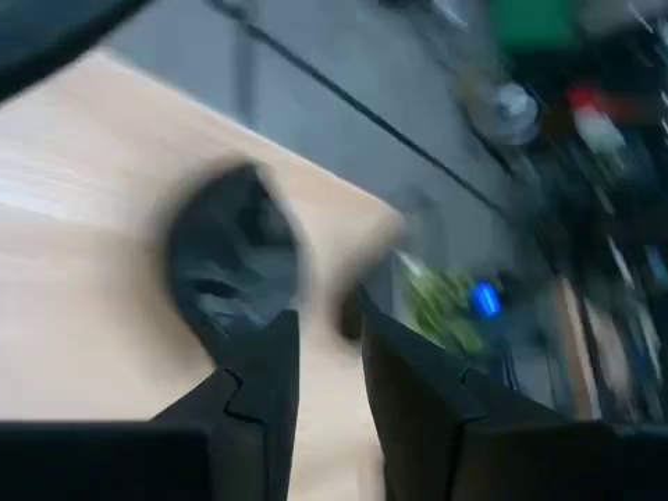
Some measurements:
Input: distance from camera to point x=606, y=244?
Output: 3.68 meters
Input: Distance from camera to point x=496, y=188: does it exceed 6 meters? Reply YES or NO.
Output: NO
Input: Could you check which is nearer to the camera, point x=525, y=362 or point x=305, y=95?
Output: Point x=305, y=95
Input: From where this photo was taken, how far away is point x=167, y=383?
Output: 0.19 meters
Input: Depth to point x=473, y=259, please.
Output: 3.21 meters
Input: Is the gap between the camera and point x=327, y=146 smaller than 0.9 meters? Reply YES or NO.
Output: NO
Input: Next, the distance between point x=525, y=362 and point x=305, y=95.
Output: 1.81 meters
